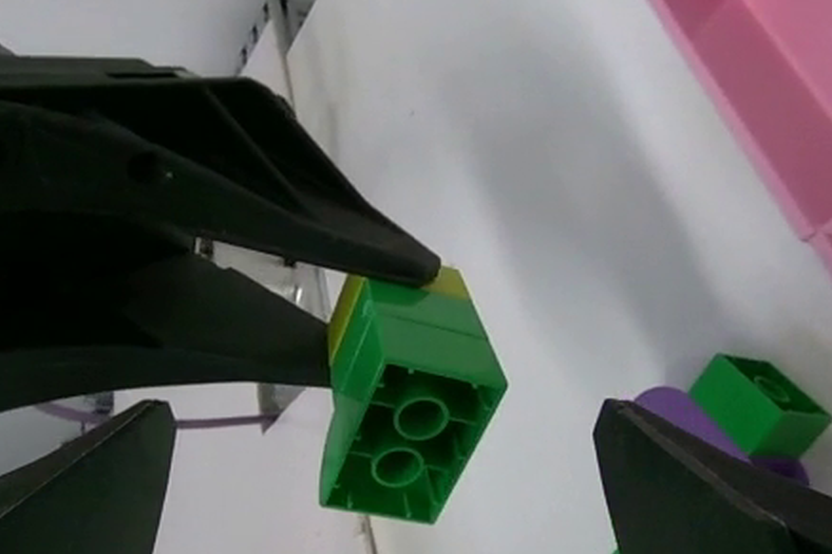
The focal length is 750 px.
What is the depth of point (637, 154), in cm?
33.7
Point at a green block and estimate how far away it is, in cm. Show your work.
Pixel: (770, 418)
Edge pixels: (711, 364), (806, 451)
Size in pixels = √((806 − 711)² + (451 − 364)²) = 129 px
Real size ≈ 4.3 cm
Depth = focal length × real size ÷ size in pixels = 750 × 4.3 ÷ 129 = 25.0 cm
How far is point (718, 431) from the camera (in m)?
0.253
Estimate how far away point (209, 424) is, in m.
0.734
